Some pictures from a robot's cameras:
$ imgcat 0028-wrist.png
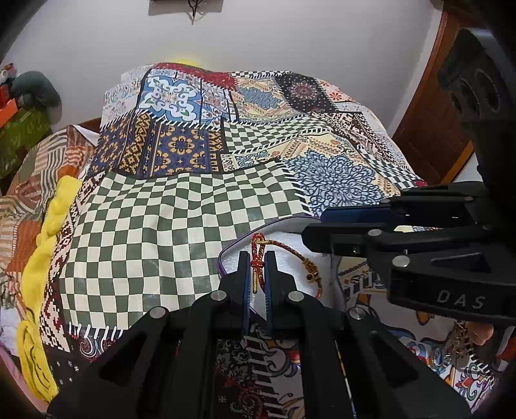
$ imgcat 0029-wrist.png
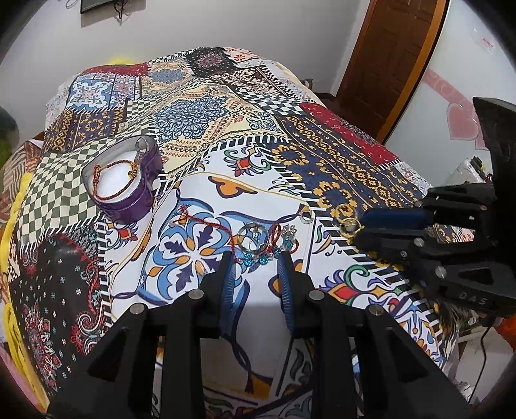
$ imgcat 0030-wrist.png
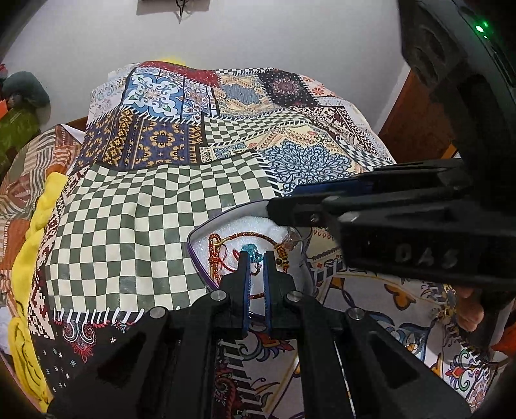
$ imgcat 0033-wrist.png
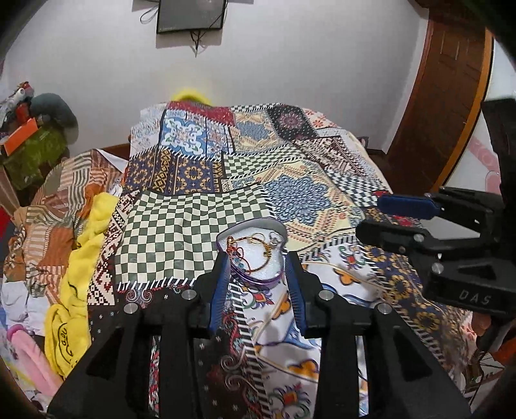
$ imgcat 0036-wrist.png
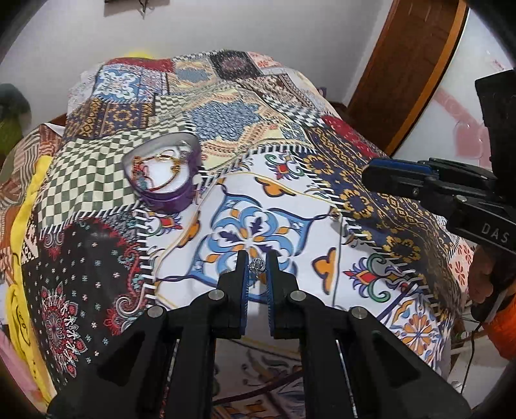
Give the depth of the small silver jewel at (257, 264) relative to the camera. 13.9 centimeters.
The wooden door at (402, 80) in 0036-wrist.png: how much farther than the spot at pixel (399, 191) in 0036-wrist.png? 104.7 centimeters.
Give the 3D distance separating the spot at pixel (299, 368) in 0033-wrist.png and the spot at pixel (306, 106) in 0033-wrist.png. 161.7 centimeters.
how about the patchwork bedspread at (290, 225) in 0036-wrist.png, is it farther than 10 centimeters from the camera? Yes.
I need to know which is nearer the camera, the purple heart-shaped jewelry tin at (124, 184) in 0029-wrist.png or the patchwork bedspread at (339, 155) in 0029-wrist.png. The purple heart-shaped jewelry tin.
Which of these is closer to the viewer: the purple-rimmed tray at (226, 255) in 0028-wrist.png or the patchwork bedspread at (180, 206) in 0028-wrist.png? The purple-rimmed tray.
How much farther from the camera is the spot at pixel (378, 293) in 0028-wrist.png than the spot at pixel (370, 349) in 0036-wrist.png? 9.3 centimeters.
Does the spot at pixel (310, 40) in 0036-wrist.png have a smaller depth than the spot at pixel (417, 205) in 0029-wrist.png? No.
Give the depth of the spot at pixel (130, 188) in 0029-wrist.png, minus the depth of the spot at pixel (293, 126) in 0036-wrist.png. -12.8 centimeters.
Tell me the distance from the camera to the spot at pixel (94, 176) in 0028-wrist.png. 22.3 centimeters.
